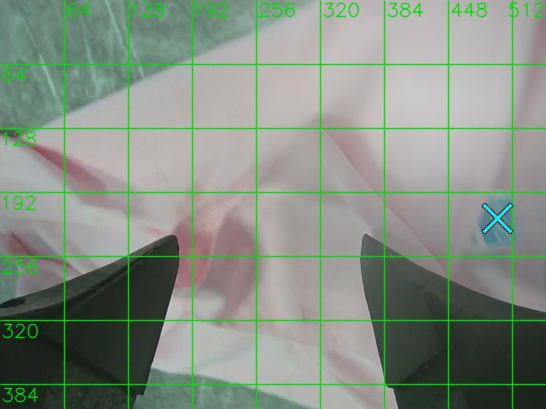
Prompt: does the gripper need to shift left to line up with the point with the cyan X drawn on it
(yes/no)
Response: No

